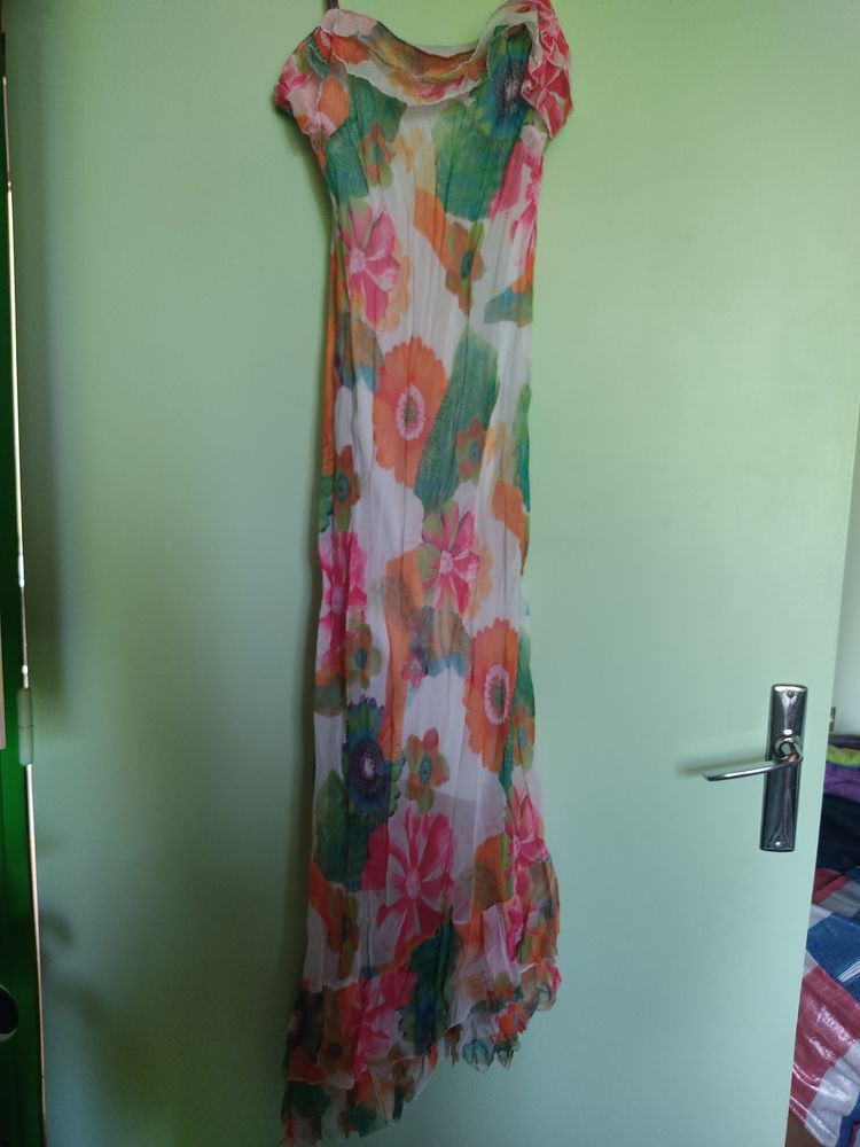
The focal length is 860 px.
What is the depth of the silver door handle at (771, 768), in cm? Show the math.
Endpoints: (776, 684), (762, 851)
Actual size ≈ 17.8 cm
Size in pixels = sqrt((776 - 762)^2 + (851 - 684)^2) = 168 px
Depth = focal length * actual size / size in pixels = 860 * 17.8 / 168 = 91.1 cm
